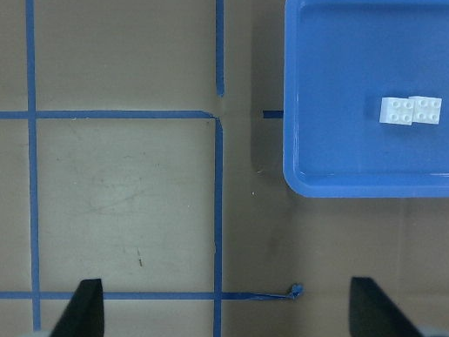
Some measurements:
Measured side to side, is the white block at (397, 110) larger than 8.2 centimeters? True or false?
false

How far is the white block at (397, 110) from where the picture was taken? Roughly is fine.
49 centimeters

